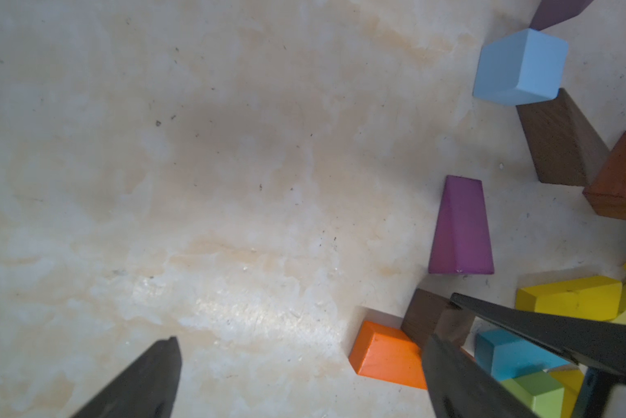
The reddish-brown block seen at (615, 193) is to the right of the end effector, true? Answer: Yes.
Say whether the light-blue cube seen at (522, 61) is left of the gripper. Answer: No.
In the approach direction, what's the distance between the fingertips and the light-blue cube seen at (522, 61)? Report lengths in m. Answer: Still 0.101 m.
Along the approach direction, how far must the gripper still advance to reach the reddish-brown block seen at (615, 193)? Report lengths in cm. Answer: 11.4 cm more.
